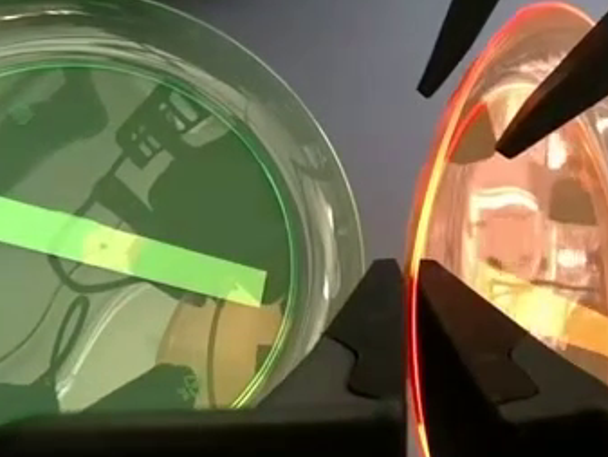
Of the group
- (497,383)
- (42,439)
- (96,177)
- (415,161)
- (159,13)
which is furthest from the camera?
(415,161)

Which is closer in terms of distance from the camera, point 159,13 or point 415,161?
point 159,13

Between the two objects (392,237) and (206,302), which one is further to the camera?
(392,237)

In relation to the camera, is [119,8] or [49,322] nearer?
[49,322]

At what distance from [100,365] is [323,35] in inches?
6.10

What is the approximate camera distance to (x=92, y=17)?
193 millimetres

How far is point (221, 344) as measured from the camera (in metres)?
0.178

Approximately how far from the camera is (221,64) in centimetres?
21.3

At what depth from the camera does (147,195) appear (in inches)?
7.24

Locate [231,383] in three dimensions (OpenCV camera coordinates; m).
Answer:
(-0.021, 0.045, 0.175)

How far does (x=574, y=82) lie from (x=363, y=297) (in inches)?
3.26

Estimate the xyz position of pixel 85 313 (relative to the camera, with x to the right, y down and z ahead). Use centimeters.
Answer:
(-5.9, 2.3, 16.5)

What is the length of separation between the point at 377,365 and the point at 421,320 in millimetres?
21

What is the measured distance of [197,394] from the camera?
170mm

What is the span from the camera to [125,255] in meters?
0.175

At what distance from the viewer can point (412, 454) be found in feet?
0.643

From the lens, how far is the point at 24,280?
6.34 inches

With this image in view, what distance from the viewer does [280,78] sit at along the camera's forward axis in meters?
0.224

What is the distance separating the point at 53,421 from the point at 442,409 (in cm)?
5.6

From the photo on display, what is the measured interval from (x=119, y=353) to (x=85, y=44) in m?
0.098

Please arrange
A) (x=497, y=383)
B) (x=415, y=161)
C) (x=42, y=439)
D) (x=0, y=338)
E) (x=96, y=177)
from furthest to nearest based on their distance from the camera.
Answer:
(x=415, y=161) > (x=96, y=177) > (x=0, y=338) > (x=497, y=383) > (x=42, y=439)

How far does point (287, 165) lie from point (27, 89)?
8.6cm

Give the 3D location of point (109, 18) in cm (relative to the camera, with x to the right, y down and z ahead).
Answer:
(-6.4, -7.0, 19.6)
